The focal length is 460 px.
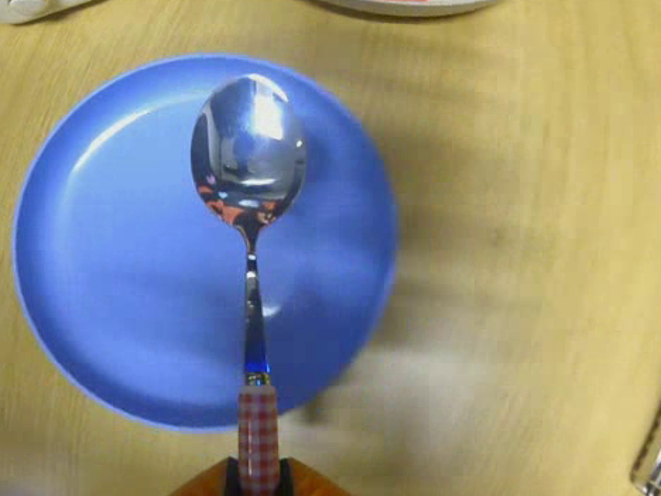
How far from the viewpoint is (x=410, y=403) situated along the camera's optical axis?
0.750ft

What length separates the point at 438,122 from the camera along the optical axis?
24.3 cm

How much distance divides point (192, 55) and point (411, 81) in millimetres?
120

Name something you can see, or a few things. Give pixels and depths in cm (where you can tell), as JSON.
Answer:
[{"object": "spoon", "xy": [249, 177]}, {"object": "blue plate", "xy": [108, 276], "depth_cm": 23.0}, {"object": "wooden table", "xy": [545, 219], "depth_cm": 23.6}]

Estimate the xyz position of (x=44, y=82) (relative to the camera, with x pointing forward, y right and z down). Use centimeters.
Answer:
(25.3, -18.8, -13.5)

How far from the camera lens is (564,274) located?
233 mm

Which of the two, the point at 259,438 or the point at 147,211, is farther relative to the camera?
the point at 147,211

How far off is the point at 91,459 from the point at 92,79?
10.95 inches

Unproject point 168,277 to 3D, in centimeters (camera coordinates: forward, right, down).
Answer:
(23.0, -8.4, 1.7)

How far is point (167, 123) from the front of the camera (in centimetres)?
23.6

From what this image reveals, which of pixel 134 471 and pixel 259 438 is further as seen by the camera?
pixel 134 471

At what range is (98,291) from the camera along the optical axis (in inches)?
8.99

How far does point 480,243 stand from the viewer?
0.774 ft

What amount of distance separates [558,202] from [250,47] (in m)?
0.203

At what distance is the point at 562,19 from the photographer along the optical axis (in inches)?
9.78

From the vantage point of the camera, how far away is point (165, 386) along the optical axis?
0.219 metres

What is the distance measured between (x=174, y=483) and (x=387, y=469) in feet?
0.409

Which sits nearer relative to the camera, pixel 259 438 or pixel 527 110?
pixel 259 438
